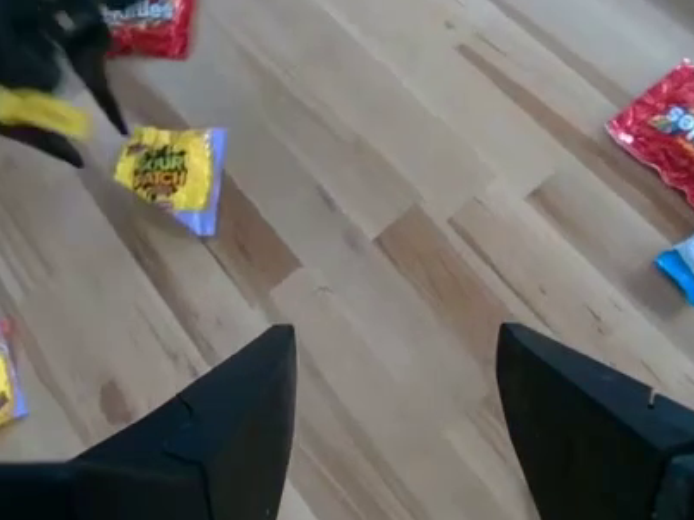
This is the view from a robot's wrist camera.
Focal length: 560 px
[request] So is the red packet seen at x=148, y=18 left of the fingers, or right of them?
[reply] Left.
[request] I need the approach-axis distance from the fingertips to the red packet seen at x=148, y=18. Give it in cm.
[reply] Roughly 36.9 centimeters.
